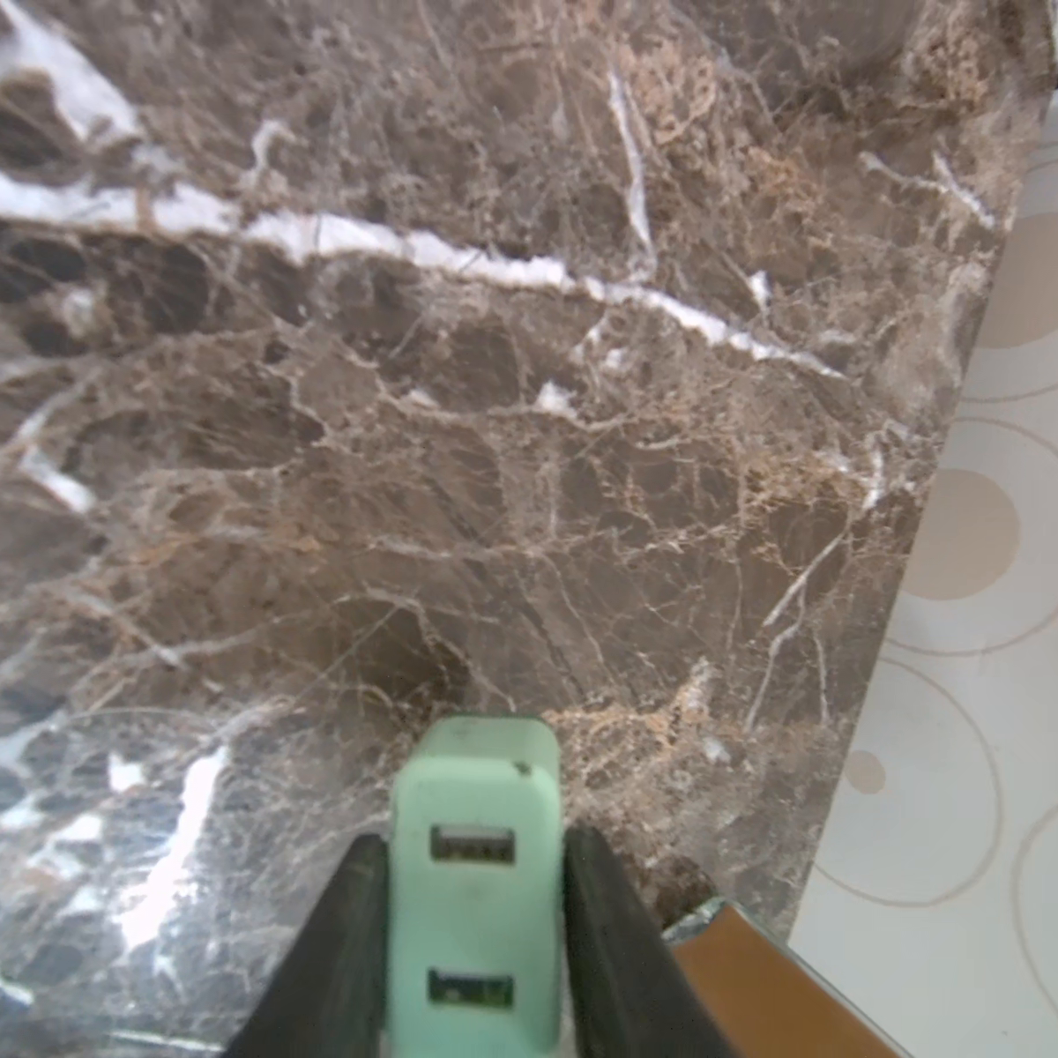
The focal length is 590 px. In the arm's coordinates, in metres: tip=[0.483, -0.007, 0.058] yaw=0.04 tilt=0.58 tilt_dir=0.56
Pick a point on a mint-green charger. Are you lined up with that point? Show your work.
Mint-green charger: at (474, 780)
Spot straight below the gripper: (478, 862)
Gap right in the image ≈ -0.004 m
Gap up in the image ≈ 0.018 m
Image right, in the arm's axes = (cos(yaw), sin(yaw)) = (cos(0.04), sin(0.04)) = (0.999, 0.040)
Image up, in the arm's axes = (-sin(yaw), cos(yaw)) = (-0.040, 0.999)
Move = gap right × image right + gap up × image up = -0.004 × (0.999, 0.040) + 0.018 × (-0.040, 0.999) = (-0.005, 0.018) m
Goal = tip + move = (0.483, -0.007) + (-0.005, 0.018) = (0.478, 0.011) m
Length of the move = √((-0.005)² + 0.018²) = 0.019 m
Lined up (within 0.02 m)? 0.019 < 0.02, so yes
